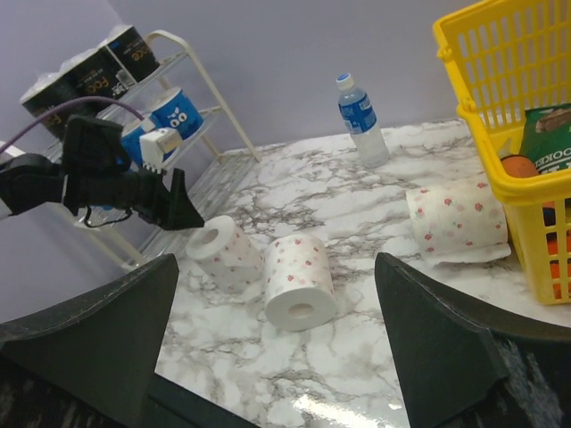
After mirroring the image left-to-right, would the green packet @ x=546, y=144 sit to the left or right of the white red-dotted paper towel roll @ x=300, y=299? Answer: left
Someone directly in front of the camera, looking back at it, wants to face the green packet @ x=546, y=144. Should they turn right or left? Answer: left
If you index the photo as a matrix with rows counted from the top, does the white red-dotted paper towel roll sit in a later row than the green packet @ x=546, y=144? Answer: yes
